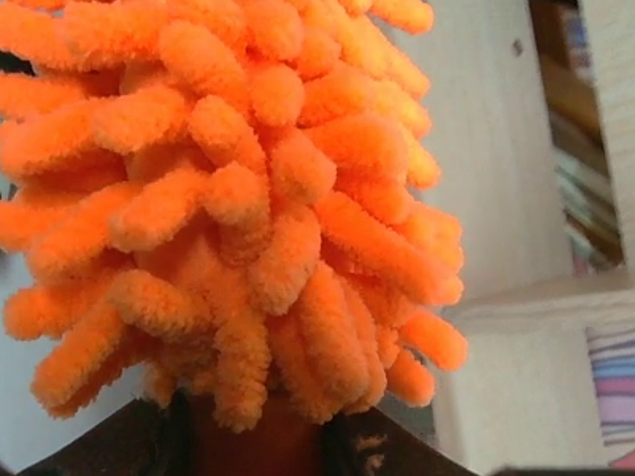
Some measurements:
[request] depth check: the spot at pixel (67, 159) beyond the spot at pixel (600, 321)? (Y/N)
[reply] N
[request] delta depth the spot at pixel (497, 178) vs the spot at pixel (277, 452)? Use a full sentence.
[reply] Relative to the camera, the spot at pixel (497, 178) is deeper than the spot at pixel (277, 452) by 20 cm.
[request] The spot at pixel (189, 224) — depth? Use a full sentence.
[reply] The distance from the camera to the spot at pixel (189, 224) is 9 cm.
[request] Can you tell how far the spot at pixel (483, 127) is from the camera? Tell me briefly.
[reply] The depth of the spot at pixel (483, 127) is 30 cm.
